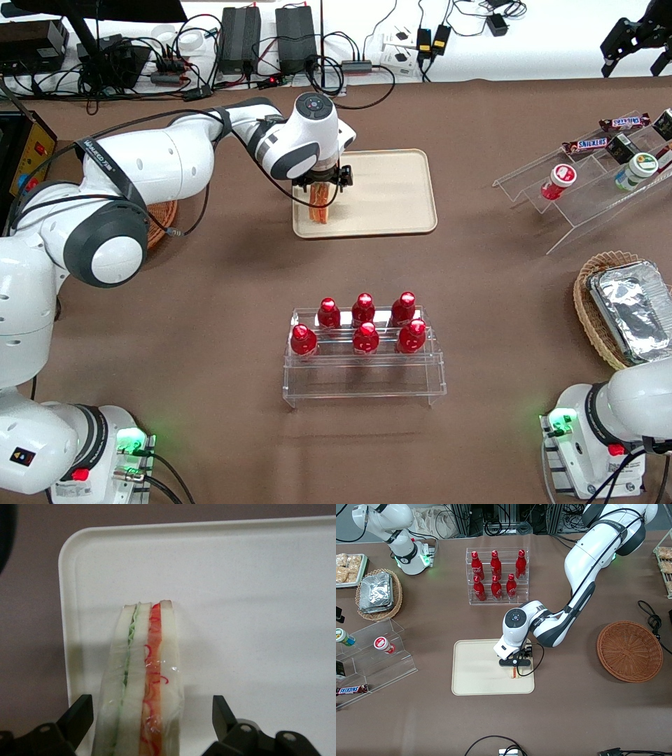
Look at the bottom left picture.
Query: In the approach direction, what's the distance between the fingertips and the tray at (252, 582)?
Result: 54 millimetres
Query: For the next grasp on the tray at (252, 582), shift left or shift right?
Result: right
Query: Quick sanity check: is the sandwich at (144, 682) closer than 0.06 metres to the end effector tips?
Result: yes
